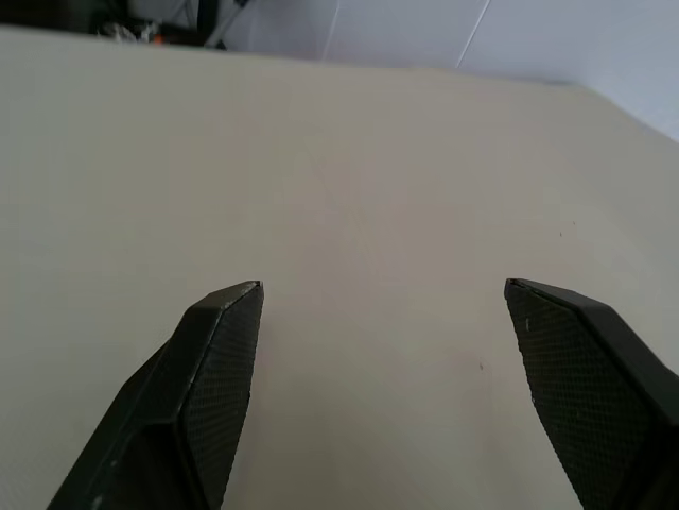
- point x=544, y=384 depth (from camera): 8.3 cm
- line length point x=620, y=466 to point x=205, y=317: 6.9 cm
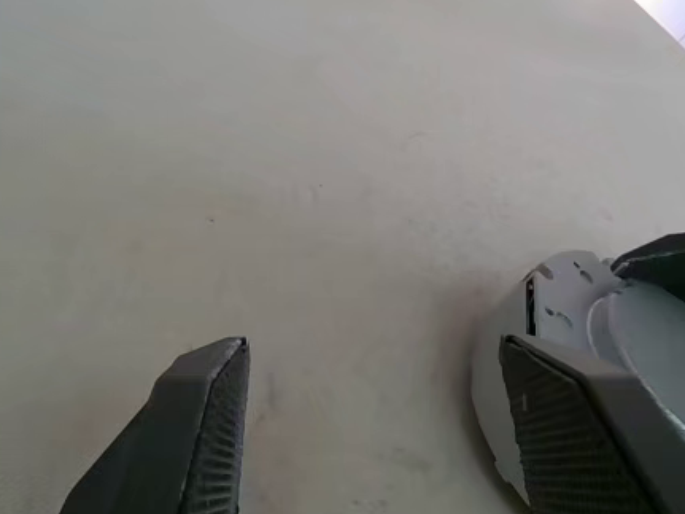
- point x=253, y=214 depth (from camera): 18.5 cm
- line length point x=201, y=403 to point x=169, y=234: 9.7 cm
